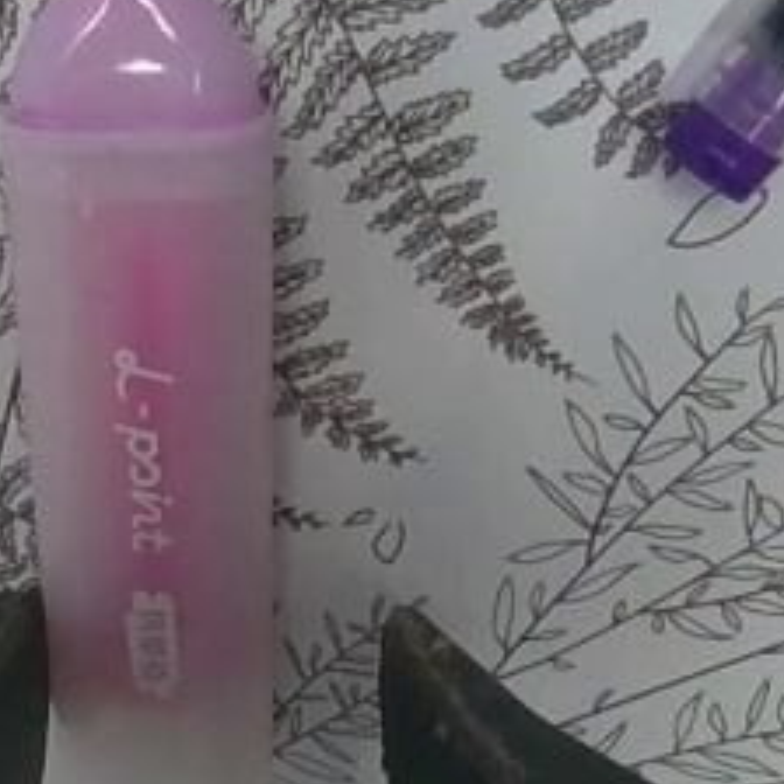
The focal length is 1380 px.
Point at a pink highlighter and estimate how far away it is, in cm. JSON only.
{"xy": [141, 134], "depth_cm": 11.2}
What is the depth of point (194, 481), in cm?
12.9
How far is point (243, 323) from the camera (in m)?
0.123
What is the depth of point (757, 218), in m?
0.127
